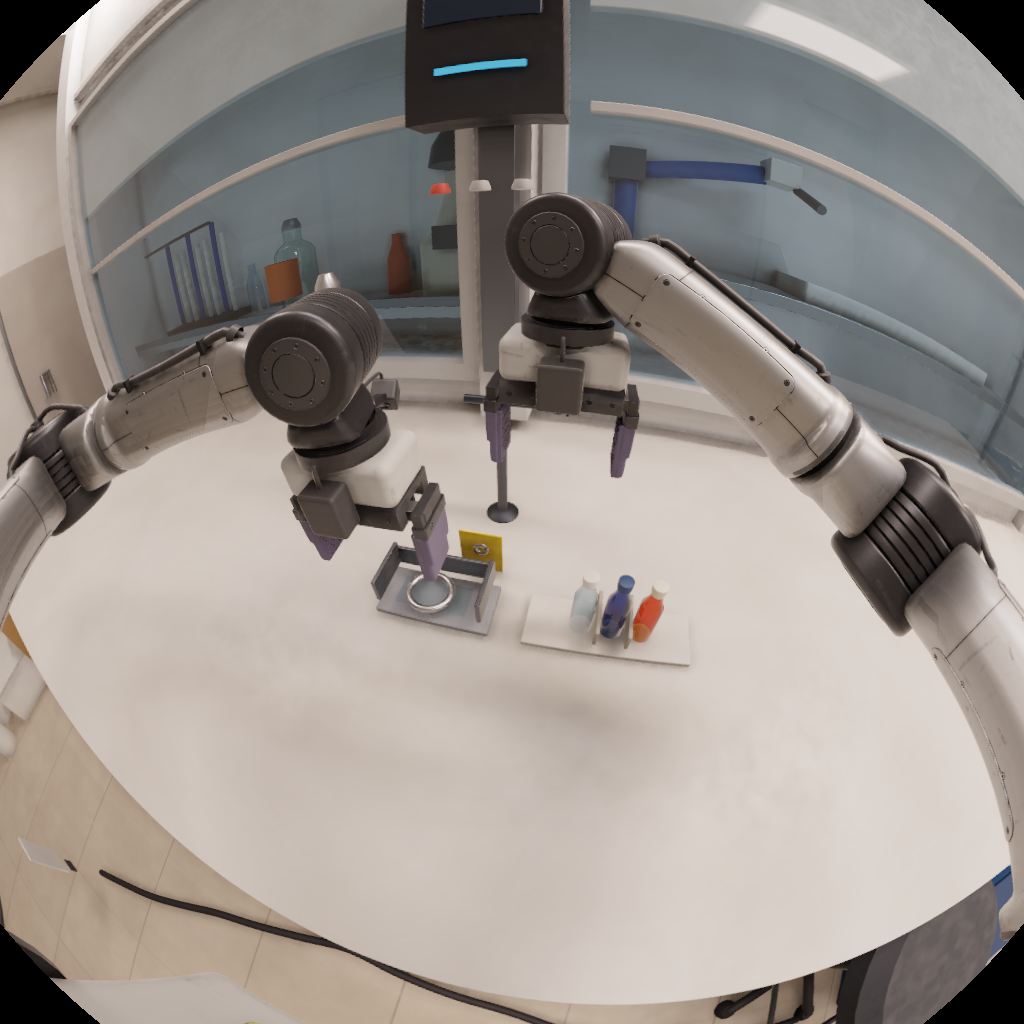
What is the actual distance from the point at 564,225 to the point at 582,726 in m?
0.444

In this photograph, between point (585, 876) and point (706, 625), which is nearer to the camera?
point (585, 876)

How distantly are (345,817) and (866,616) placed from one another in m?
0.773

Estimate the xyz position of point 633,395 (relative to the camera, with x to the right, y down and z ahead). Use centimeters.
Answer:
(9.5, -9.1, 29.1)

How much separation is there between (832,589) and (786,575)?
9.7 cm

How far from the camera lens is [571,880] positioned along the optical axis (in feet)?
0.825

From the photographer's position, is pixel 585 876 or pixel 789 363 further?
pixel 585 876

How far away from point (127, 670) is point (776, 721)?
90.2 centimetres

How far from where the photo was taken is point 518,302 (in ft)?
2.107

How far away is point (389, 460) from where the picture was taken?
0.790ft

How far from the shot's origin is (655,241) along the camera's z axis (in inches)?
8.06

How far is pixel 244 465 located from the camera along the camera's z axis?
75.1 cm

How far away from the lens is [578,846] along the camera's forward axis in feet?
0.913

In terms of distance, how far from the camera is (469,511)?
2.085 ft

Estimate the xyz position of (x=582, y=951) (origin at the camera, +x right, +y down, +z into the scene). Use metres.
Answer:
(0.063, 0.395, 0.192)

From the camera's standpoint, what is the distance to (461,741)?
1.197 ft

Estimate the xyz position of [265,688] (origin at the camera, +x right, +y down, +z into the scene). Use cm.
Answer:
(-30.4, 21.8, 38.9)

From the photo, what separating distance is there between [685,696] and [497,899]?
300 millimetres

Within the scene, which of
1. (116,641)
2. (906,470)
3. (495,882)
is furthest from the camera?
(116,641)

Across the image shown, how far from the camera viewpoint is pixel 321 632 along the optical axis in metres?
0.458

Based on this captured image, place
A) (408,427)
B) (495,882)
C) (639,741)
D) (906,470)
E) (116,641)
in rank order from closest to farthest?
(906,470) → (495,882) → (639,741) → (116,641) → (408,427)

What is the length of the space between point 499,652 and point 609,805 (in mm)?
218

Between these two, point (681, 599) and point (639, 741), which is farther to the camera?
point (681, 599)
